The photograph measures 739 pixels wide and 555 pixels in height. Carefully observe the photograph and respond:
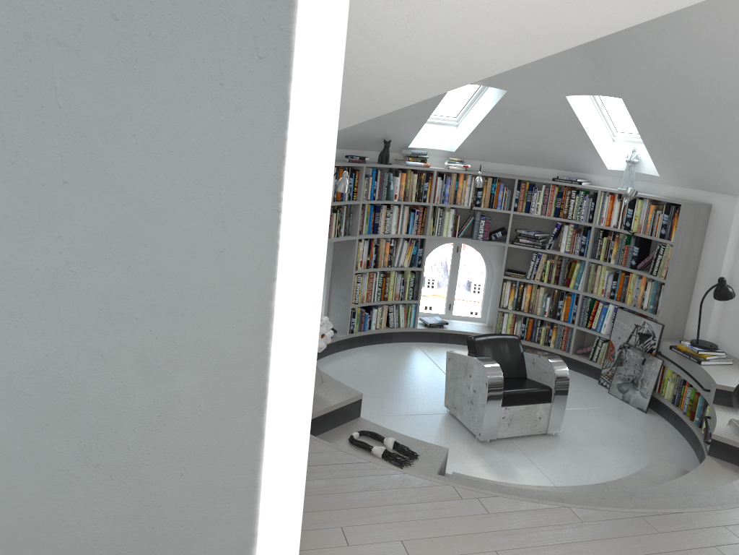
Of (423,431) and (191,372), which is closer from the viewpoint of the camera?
(191,372)

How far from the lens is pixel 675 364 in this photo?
19.5ft

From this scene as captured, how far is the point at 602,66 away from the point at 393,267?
305 cm

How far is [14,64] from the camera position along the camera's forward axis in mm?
1765

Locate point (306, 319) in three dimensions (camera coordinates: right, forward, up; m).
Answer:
(-0.21, 2.18, -0.21)

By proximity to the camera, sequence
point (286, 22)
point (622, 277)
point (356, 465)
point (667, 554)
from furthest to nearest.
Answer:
1. point (622, 277)
2. point (356, 465)
3. point (667, 554)
4. point (286, 22)

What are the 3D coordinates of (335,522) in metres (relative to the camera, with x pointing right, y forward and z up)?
(-0.16, 2.92, -1.21)

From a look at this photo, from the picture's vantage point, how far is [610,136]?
683 cm

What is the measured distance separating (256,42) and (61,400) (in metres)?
1.26

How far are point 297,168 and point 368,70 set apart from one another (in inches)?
57.6

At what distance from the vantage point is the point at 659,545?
9.89ft

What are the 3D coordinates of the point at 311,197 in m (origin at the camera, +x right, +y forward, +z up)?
(-0.19, 2.09, 0.20)

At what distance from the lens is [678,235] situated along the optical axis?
6120mm

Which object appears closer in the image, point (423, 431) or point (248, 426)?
point (248, 426)

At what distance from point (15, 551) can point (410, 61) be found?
2.64m

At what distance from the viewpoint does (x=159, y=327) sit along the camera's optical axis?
2.04 meters

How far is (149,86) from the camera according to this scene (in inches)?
73.7

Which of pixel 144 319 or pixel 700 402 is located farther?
pixel 700 402

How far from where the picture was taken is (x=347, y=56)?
3179 millimetres

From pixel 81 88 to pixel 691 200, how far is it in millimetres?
6075

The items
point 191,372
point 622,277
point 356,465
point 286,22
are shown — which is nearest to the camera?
point 286,22

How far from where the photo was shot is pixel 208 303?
2.07 meters

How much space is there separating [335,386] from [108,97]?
9.63 ft
